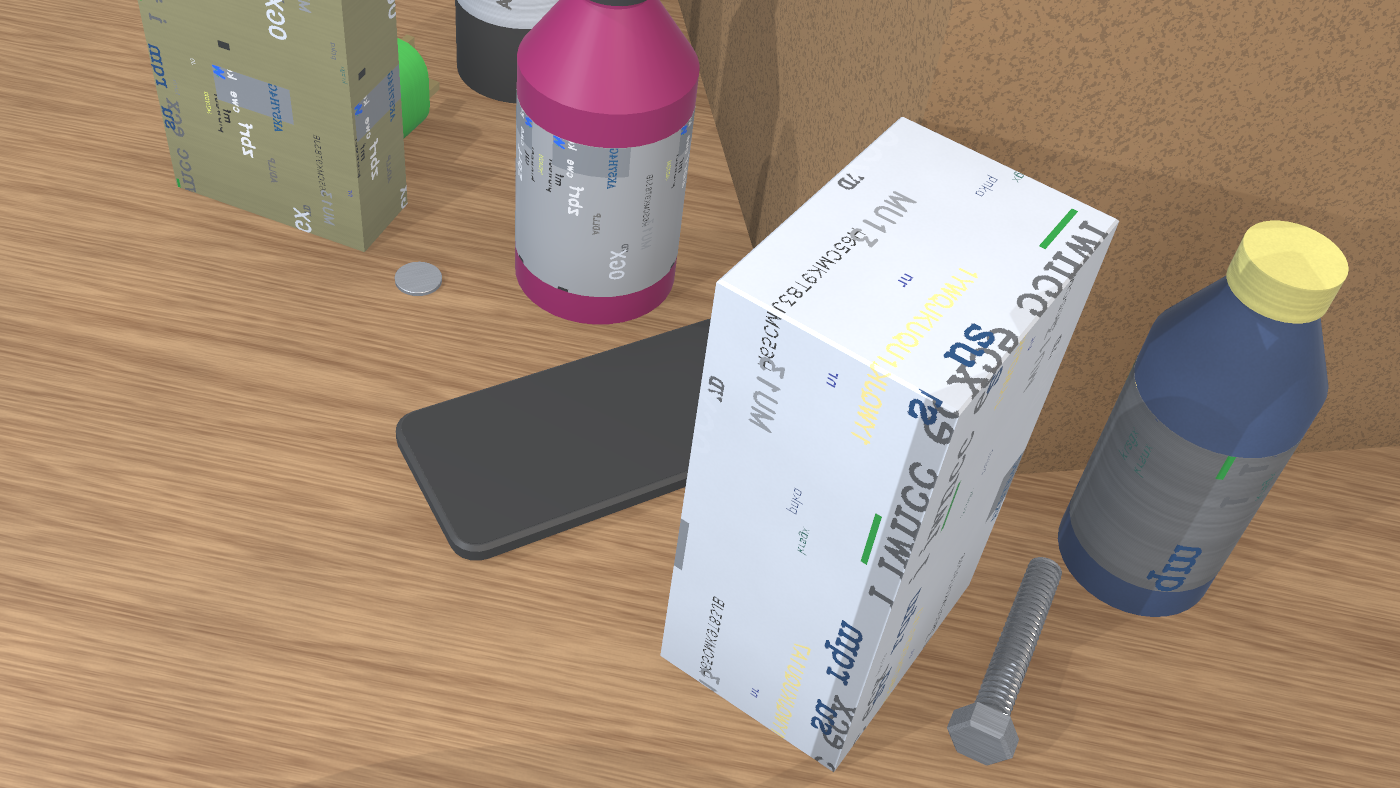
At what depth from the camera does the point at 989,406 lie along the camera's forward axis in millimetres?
343

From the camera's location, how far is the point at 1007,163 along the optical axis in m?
0.412

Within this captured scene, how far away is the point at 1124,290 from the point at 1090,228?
10.4 centimetres

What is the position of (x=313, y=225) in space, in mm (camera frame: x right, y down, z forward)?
(-157, -69, 573)

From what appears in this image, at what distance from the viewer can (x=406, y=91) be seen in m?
0.599

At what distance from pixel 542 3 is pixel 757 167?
0.126 metres

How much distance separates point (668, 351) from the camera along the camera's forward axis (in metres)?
0.541

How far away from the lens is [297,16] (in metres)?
0.501

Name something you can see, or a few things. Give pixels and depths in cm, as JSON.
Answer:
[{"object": "phone", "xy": [559, 443], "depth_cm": 50.3}, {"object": "bolt", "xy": [1006, 671], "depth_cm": 44.9}]

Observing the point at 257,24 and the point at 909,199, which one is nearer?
the point at 909,199

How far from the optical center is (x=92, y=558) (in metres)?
0.460

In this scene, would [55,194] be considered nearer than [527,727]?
No

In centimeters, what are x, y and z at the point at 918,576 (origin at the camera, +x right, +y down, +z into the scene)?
(5.9, 4.9, 38.2)

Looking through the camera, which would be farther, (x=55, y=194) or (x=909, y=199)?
(x=55, y=194)

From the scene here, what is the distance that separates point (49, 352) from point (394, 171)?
0.148 metres

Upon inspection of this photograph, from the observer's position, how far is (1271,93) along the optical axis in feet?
1.345

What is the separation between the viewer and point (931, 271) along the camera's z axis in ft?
1.138
